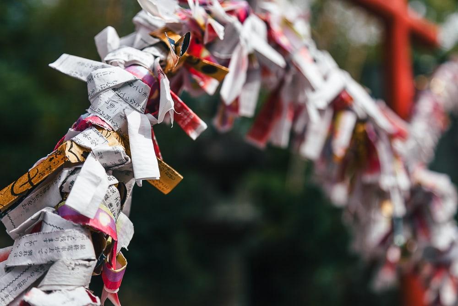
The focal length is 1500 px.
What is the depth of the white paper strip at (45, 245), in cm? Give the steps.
Edges: (7, 258), (94, 250)
Actual size: about 4.3 cm
Size in pixels = sqrt((94 - 7)^2 + (258 - 250)^2) = 87 px
Depth = focal length * actual size / size in pixels = 1500 * 4.3 / 87 = 74.1 cm
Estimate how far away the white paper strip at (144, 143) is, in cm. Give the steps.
Edges: (127, 109), (140, 186)
Actual size: about 4.0 cm
Size in pixels = sqrt((140 - 127)^2 + (186 - 109)^2) = 78 px
Depth = focal length * actual size / size in pixels = 1500 * 4.0 / 78 = 76.9 cm
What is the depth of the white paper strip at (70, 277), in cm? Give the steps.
Edges: (37, 287), (95, 261)
Actual size: about 3.1 cm
Size in pixels = sqrt((95 - 37)^2 + (287 - 261)^2) = 64 px
Depth = focal length * actual size / size in pixels = 1500 * 3.1 / 64 = 72.7 cm
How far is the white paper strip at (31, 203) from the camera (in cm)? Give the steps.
Edges: (3, 224), (69, 169)
Actual size: about 4.3 cm
Size in pixels = sqrt((69 - 3)^2 + (224 - 169)^2) = 86 px
Depth = focal length * actual size / size in pixels = 1500 * 4.3 / 86 = 75.0 cm
